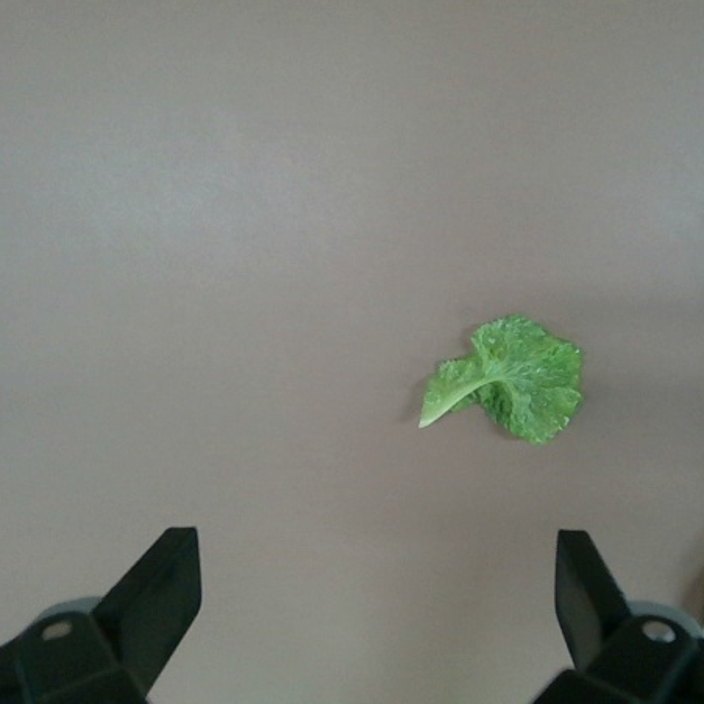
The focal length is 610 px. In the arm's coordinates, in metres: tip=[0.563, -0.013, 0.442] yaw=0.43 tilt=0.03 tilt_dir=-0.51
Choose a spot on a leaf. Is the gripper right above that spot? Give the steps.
Leaf: at (520, 372)
Where the gripper would land: (396, 346)
Gap right in the image ≈ 0.120 m
Gap up in the image ≈ -0.025 m
Image right, in the arm's axes = (cos(yaw), sin(yaw)) = (cos(0.43), sin(0.43)) = (0.909, 0.417)
Image up, in the arm's axes = (-sin(yaw), cos(yaw)) = (-0.417, 0.909)
Move = gap right × image right + gap up × image up = 0.120 × (0.909, 0.417) + (-0.025) × (-0.417, 0.909) = (0.120, 0.027) m
Goal = tip + move = (0.563, -0.013) + (0.120, 0.027) = (0.683, 0.014) m
Distance to move = √(0.120² + 0.027²) = 0.123 m
Lined up (within 0.02 m)? 0.123 ≥ 0.02, so no
